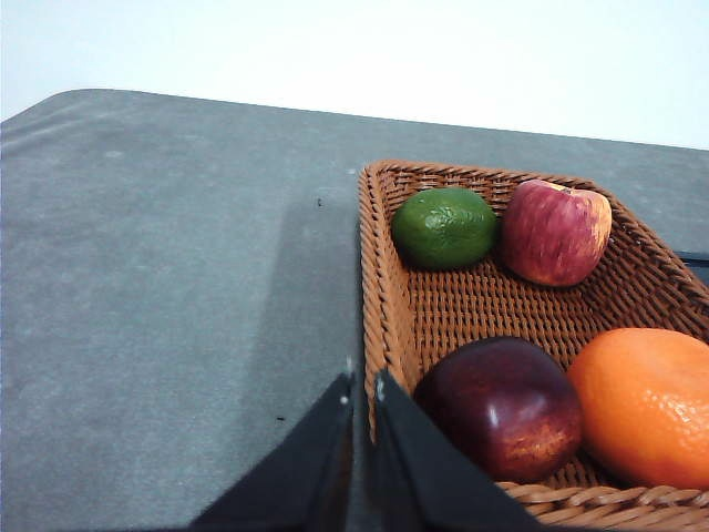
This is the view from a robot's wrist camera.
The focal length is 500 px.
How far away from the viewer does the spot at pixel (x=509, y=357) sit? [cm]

The spot at pixel (x=509, y=357) sits about 20.8 centimetres away.

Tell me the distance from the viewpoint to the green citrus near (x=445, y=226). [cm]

Maybe 33.7 centimetres.

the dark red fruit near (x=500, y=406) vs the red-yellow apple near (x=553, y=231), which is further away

Probably the red-yellow apple.

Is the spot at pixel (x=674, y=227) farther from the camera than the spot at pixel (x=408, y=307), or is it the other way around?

The spot at pixel (x=674, y=227).

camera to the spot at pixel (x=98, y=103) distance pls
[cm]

It's about 63.8 centimetres away.

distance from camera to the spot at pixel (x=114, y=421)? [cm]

Maybe 24.5 centimetres.

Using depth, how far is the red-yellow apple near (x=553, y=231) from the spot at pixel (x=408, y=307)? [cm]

The distance is about 10.7 centimetres.

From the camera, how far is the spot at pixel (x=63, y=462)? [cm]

Approximately 22.4 centimetres.

